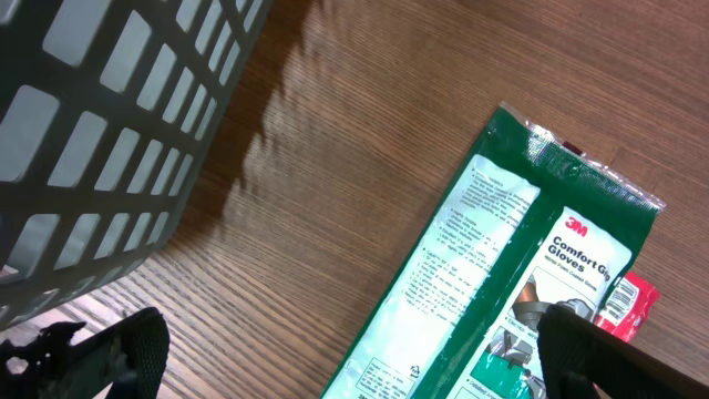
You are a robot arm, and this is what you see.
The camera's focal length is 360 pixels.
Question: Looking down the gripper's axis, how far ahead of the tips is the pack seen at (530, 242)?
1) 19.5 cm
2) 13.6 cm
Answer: 2)

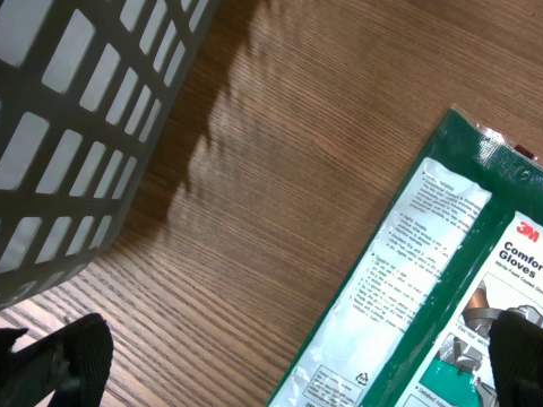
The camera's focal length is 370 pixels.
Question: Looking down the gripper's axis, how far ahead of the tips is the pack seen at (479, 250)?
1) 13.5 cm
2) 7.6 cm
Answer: 1)

